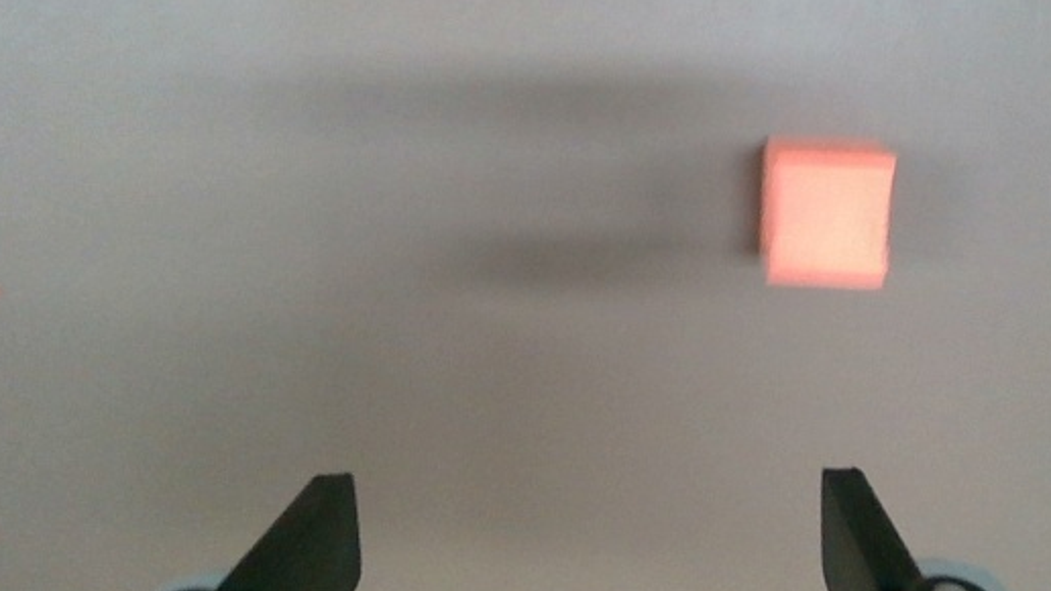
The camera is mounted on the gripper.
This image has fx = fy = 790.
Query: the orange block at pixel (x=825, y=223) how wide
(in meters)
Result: 0.064 meters
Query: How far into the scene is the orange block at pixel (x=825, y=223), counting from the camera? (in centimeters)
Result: 40.8 centimeters
